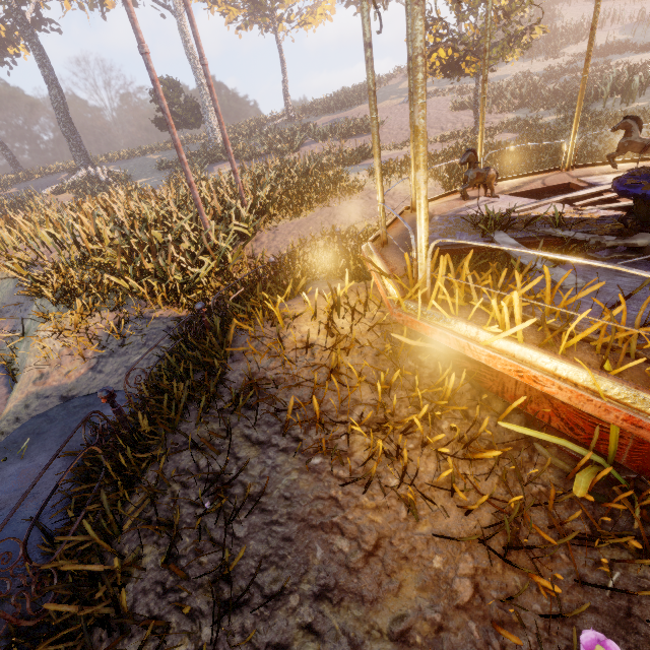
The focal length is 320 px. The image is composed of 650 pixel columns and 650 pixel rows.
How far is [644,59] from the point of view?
69.3 ft

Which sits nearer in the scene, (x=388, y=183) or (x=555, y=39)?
(x=388, y=183)

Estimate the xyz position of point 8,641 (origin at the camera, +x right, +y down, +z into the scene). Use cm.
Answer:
(-285, 285, 293)

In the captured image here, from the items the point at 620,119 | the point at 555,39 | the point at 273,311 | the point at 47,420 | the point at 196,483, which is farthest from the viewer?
the point at 555,39

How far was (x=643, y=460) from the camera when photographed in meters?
2.31

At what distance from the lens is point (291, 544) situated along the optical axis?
245 centimetres

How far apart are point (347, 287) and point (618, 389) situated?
10.3ft

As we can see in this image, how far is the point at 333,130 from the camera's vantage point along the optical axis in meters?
25.1

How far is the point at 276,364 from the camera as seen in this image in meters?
3.84

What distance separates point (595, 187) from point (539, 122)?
13.0m

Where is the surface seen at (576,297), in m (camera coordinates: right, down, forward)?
(1.97, -0.22, 2.54)

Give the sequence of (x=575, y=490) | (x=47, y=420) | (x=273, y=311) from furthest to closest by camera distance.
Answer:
1. (x=47, y=420)
2. (x=273, y=311)
3. (x=575, y=490)

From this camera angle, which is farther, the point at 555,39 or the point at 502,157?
the point at 555,39

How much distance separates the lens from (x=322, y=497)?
8.95 ft

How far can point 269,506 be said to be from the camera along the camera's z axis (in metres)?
2.71

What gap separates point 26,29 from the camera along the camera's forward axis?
27.2 metres

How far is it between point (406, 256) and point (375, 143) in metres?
2.02

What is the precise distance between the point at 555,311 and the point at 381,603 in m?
2.56

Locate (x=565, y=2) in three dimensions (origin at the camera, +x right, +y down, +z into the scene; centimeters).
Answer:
(2755, -3699, 3728)

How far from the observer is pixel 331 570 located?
2.27m

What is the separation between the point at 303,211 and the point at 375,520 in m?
9.22

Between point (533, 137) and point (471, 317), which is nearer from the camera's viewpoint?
point (471, 317)

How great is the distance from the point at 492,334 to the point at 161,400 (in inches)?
147
